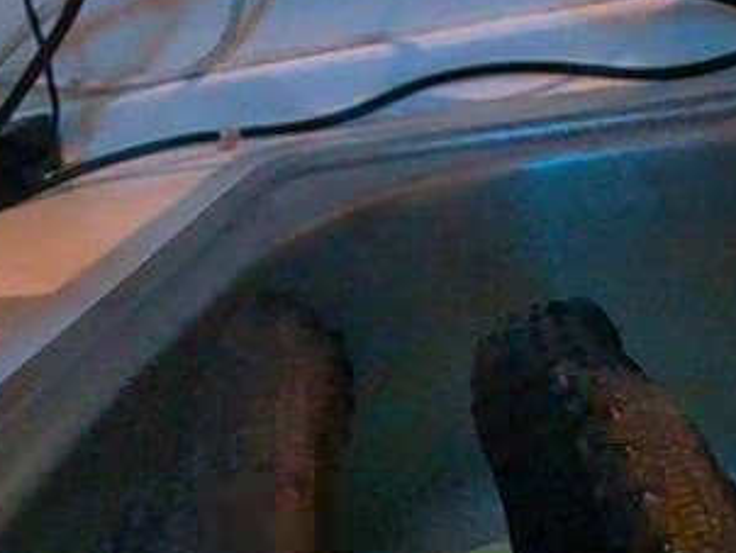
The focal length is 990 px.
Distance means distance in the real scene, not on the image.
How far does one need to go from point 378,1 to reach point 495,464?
0.430m

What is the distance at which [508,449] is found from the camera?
0.290 feet

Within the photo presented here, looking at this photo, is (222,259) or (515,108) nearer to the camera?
(222,259)

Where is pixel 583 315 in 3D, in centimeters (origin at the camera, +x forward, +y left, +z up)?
(9.6, -2.1, -0.4)

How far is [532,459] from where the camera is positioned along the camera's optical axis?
0.082 metres

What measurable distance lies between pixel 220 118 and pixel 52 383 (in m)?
0.269

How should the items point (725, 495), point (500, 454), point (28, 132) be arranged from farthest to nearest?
point (28, 132)
point (500, 454)
point (725, 495)

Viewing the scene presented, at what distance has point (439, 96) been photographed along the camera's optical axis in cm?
48.9

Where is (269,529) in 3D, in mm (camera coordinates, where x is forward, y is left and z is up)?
(64, 7, -17)

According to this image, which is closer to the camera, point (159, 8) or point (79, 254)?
point (79, 254)

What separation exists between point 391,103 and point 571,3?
100mm

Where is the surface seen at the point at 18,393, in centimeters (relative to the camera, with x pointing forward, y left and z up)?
(27.6, 10.0, -3.3)

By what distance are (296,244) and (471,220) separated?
0.076 meters

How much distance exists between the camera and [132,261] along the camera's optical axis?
377mm

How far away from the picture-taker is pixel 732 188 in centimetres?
38.6

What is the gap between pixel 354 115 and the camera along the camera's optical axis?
1.638 ft

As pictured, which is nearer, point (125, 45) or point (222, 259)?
point (222, 259)

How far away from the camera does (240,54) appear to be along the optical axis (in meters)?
0.521

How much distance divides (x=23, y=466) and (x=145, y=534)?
19.1 centimetres

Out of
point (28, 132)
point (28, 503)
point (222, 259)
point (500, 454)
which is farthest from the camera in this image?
point (28, 132)

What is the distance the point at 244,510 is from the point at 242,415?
0.037 feet

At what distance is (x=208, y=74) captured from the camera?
529 millimetres

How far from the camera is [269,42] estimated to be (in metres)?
0.514
